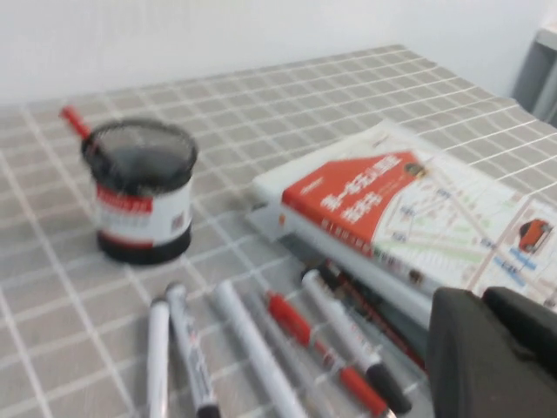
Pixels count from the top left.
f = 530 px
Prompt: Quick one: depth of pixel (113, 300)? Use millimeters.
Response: 422

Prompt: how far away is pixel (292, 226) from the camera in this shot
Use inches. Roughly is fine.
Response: 20

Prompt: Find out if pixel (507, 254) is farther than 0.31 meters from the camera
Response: yes

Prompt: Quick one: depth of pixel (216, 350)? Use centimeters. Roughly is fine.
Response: 40

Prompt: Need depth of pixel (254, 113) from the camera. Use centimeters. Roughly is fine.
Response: 68

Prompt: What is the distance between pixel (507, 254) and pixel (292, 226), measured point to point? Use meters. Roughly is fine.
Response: 0.19

